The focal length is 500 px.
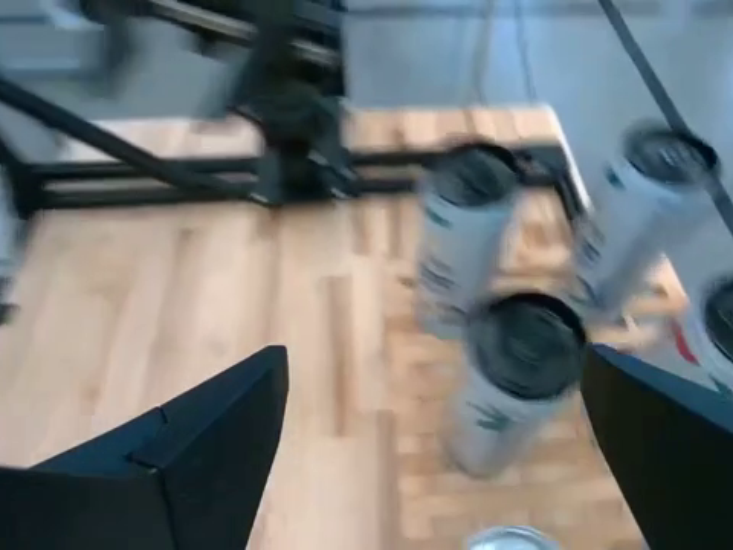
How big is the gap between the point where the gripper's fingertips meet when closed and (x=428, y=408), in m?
0.437

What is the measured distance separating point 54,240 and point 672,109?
2.209 meters

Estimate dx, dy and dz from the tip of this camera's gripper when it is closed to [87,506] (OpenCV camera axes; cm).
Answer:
(-4.3, 0.3, -6.0)

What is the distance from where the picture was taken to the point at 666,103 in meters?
1.997

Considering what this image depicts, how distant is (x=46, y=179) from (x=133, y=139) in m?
0.133

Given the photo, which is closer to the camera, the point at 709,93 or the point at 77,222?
the point at 77,222

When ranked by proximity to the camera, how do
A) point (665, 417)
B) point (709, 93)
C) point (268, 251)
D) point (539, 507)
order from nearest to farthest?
1. point (665, 417)
2. point (539, 507)
3. point (268, 251)
4. point (709, 93)

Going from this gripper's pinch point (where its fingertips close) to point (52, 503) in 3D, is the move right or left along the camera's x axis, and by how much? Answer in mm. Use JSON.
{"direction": "left", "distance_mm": 44}

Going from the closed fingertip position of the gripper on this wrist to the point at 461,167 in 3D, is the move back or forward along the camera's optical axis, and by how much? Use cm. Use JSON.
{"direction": "forward", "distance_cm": 16.4}

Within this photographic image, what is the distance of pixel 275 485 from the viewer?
1.603 ft

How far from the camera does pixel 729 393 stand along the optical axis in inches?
8.32

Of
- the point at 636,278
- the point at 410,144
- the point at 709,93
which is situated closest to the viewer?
the point at 636,278

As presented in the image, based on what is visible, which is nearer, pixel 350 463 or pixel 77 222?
pixel 350 463

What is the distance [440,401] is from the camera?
528 mm

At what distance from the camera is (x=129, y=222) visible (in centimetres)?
68.1

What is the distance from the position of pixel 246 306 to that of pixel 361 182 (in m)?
0.230

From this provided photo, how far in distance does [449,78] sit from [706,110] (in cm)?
105.9

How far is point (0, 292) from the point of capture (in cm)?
62.2

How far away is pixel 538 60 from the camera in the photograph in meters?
2.181

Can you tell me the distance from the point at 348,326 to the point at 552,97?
183.7 cm

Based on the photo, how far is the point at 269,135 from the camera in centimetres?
62.4

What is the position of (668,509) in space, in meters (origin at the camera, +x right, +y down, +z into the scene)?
(0.048, 0.037, 0.076)

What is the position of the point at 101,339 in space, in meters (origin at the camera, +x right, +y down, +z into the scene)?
(-0.303, 0.075, 0.583)

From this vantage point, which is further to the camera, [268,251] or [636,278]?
[268,251]

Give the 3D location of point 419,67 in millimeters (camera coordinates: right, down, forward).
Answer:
(232, -903, 2151)

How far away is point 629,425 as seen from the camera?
85mm

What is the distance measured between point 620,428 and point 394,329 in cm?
49.0
